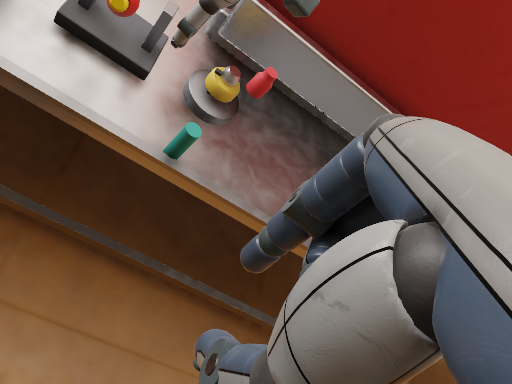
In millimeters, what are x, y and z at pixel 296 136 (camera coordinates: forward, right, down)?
(1043, 97, -132)

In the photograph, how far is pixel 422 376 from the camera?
2.212 m

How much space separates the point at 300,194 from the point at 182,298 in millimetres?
1526

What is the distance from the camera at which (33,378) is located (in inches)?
48.34

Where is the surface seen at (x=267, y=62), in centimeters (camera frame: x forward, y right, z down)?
(98.7, 2.6, -29.2)

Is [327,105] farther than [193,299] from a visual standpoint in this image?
No

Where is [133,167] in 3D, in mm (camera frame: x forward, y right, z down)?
(1712, -480, -96)

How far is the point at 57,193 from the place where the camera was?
148.9 centimetres

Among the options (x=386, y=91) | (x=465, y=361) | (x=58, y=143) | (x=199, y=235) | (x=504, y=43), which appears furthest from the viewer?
(x=199, y=235)

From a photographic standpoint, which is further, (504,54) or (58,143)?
(58,143)

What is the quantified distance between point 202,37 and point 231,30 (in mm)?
83

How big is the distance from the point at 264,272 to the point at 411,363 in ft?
6.002

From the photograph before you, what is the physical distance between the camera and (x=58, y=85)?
717 mm

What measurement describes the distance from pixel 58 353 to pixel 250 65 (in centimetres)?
99.6

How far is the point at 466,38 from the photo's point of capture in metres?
0.914

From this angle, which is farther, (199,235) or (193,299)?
(199,235)

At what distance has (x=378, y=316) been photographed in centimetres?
7.9

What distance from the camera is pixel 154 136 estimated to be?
791 mm

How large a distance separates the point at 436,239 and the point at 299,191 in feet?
0.274

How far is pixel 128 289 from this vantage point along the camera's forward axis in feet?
4.910

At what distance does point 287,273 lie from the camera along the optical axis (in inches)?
77.16

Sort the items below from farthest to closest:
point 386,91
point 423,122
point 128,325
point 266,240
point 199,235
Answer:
point 199,235 > point 128,325 > point 386,91 > point 266,240 > point 423,122

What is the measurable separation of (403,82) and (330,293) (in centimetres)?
103.4
